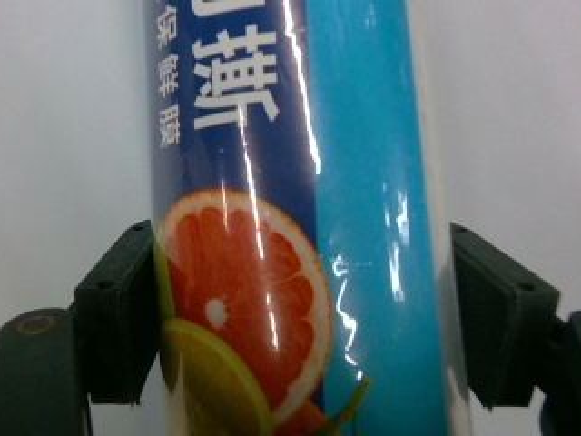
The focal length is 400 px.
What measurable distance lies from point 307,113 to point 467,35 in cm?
9.7

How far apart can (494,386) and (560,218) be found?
7.7 cm

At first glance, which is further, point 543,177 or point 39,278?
point 543,177

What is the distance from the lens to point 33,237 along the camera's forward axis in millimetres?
102

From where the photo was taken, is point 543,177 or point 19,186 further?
point 543,177

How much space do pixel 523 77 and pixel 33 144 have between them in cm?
15.0

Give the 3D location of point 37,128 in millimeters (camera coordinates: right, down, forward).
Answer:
(-71, -25, 105)

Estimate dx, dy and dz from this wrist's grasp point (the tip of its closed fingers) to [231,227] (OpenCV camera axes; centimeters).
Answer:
(-0.8, -0.5, -6.0)

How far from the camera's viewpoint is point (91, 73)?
0.358 feet

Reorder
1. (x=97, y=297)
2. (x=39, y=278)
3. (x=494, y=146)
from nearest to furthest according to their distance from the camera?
(x=97, y=297), (x=39, y=278), (x=494, y=146)

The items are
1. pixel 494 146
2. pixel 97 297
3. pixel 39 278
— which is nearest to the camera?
pixel 97 297

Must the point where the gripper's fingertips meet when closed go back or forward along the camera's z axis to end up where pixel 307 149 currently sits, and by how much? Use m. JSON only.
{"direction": "back", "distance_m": 0.052}

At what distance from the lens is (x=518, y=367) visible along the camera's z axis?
0.071 metres

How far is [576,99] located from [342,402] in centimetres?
12.8

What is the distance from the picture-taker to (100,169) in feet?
0.349

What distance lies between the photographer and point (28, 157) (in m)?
0.104

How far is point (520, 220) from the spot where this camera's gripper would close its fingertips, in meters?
0.071

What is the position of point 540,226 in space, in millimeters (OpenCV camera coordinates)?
(76, 2, 126)

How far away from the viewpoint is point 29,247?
0.101 metres

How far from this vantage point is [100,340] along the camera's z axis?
0.205ft

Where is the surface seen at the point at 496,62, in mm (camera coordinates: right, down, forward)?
(65, -49, 130)

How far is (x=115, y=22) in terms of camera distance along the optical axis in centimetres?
11.2

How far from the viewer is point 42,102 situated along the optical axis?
0.106 metres

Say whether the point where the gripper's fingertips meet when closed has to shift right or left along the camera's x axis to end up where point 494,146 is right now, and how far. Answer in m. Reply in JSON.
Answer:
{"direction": "right", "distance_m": 0.063}

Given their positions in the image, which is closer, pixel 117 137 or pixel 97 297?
pixel 97 297
